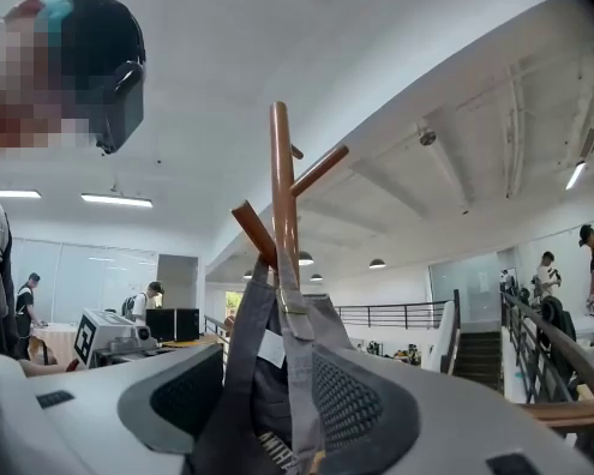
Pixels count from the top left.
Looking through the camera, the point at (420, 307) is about 5.08 metres away.
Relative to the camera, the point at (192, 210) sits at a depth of 3.70 metres.
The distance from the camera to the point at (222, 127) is 2.31 metres.
